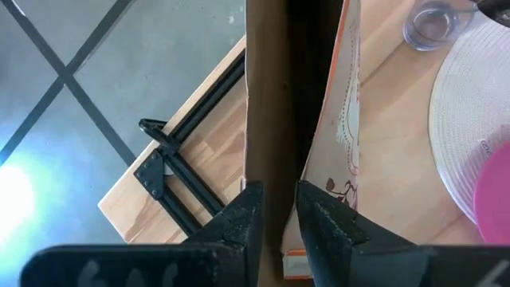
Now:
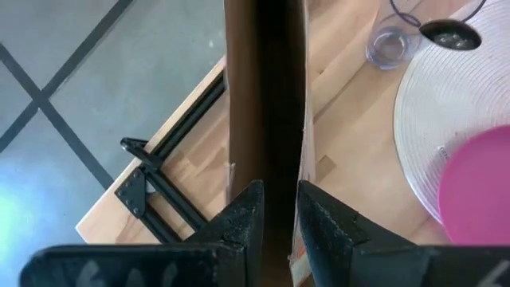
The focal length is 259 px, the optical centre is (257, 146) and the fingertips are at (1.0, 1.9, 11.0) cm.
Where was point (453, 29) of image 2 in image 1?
out of view
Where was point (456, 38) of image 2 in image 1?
out of view
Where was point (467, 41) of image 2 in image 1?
out of view
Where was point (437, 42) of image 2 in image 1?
[497, 19]
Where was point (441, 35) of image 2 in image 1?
[504, 11]
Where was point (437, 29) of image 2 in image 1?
[499, 4]
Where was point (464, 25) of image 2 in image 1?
out of view
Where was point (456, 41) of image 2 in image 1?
out of view
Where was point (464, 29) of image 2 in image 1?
out of view
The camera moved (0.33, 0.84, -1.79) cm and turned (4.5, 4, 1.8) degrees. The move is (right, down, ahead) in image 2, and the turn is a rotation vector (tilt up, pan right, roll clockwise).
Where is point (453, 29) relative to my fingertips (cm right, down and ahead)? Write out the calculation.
Same point in image 1: out of view, so can't triangulate
Depth ~ 21.1 cm
Right of the camera ~ 16.3 cm
Down from the camera ~ -9.6 cm
Offset = (right, down, depth) - fingertips = (16.3, -9.6, 21.1) - (1.0, 1.9, 11.0) = (15.3, -11.5, 10.1) cm
Between the fingers? no
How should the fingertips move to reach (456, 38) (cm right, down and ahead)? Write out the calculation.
Same point in image 1: out of view, so can't triangulate
Depth ~ 20.4 cm
Right of the camera ~ 15.9 cm
Down from the camera ~ -8.6 cm
Offset = (right, down, depth) - fingertips = (15.9, -8.6, 20.4) - (1.0, 1.9, 11.0) = (14.9, -10.5, 9.4) cm
Between the fingers? no
